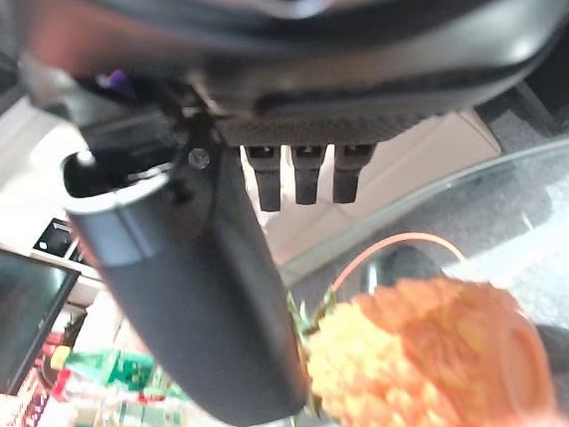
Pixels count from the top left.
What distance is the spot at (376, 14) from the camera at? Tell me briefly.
4.0 centimetres, roughly.
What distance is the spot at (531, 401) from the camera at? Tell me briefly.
11.0 centimetres, roughly.
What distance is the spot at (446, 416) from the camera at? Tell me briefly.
11.3 centimetres, roughly.
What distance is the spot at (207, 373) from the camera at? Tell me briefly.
7.1 centimetres, roughly.
